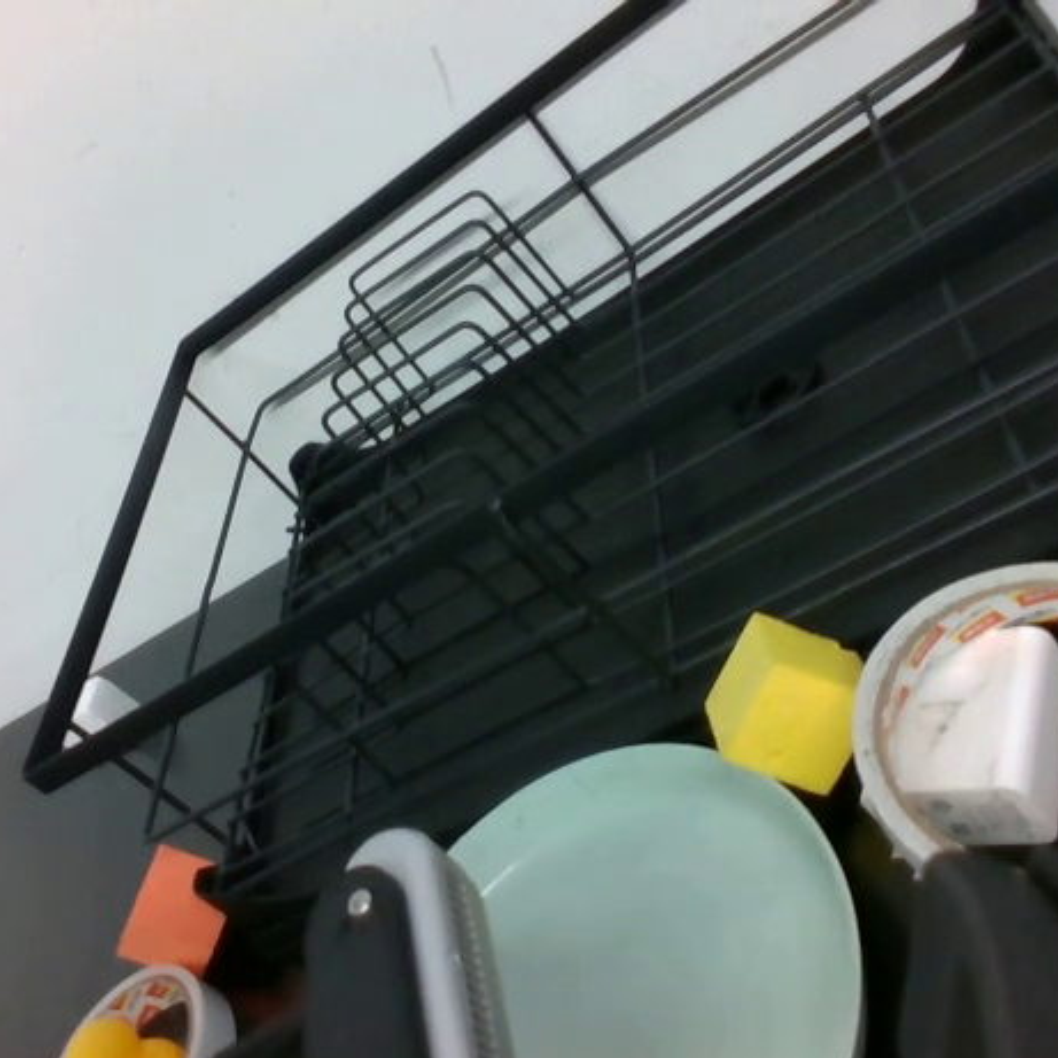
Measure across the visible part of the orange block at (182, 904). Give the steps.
Actual size ≈ 4.4 cm
Edges: (160, 964), (199, 859)
Apparent size = √((199 − 160)² + (964 − 859)²) = 112 px
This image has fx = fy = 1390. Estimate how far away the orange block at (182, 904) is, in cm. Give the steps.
Depth = focal length × actual size ÷ apparent size = 1390 × 4.4 ÷ 112 = 54.6 cm
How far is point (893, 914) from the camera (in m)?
0.401
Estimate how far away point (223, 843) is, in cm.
62.9
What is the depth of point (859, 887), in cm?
41.4
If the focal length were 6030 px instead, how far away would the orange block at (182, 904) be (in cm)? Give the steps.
Depth = focal length × actual size ÷ apparent size = 6030 × 4.4 ÷ 112 = 236.9 cm
